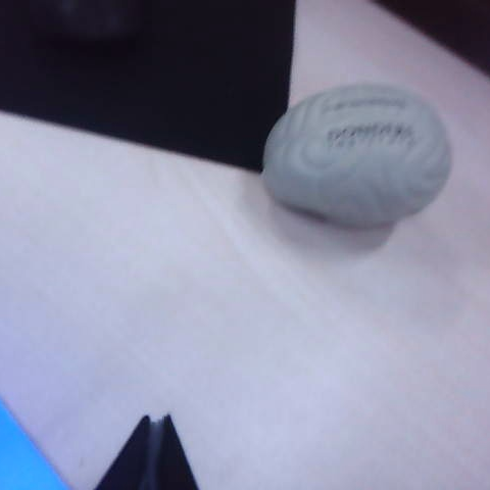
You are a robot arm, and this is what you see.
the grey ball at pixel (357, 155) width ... 7.1 centimetres
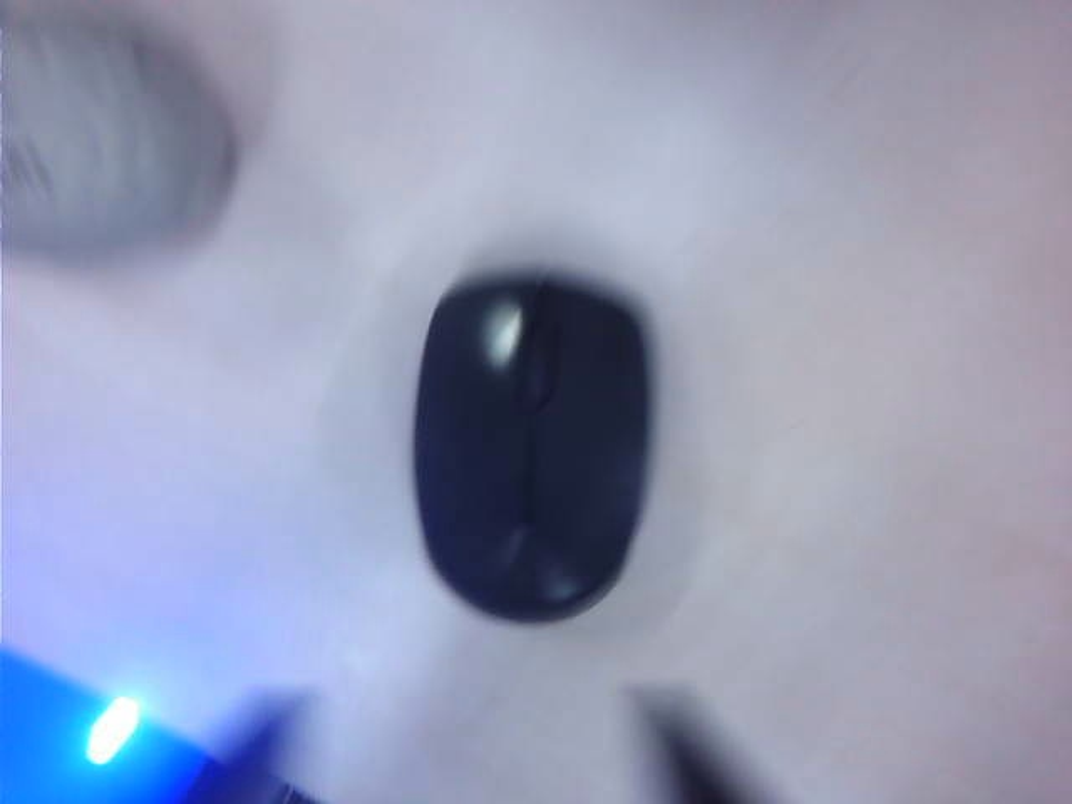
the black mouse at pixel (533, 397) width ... 6.3 centimetres
